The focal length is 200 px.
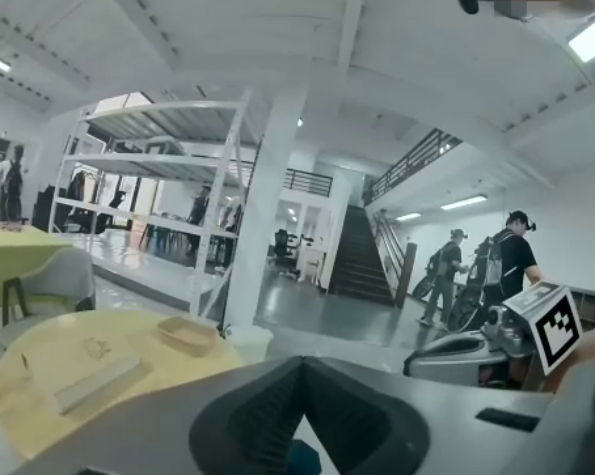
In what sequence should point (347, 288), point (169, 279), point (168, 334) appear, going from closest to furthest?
point (168, 334) → point (169, 279) → point (347, 288)

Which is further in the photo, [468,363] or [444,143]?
[444,143]

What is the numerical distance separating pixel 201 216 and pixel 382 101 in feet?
13.447

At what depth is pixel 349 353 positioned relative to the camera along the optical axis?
1644mm

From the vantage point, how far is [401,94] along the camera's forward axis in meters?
1.647

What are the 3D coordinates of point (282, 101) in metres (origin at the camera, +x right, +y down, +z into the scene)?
(-0.148, -1.261, 1.649)

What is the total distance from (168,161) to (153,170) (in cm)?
64.2

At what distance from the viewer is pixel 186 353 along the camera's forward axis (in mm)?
436

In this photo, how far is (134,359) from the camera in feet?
1.087

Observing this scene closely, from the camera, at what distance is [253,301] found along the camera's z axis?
169.0cm

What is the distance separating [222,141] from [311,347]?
2130 mm

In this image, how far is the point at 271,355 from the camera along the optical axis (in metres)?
1.673

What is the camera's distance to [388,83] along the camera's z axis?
161.7 cm

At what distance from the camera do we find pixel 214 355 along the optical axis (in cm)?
47.3

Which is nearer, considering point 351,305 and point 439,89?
point 439,89

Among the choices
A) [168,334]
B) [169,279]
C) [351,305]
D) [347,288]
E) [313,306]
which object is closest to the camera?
[168,334]

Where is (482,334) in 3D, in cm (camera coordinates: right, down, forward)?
(22.0, 11.2, 16.3)

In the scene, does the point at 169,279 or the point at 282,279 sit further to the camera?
the point at 282,279

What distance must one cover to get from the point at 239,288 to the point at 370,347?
133.2 centimetres

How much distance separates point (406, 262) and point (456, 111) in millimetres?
2693

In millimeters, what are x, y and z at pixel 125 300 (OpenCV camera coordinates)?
(-1716, 586, 1554)

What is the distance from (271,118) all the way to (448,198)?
4235mm

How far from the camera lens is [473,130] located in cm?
162.8
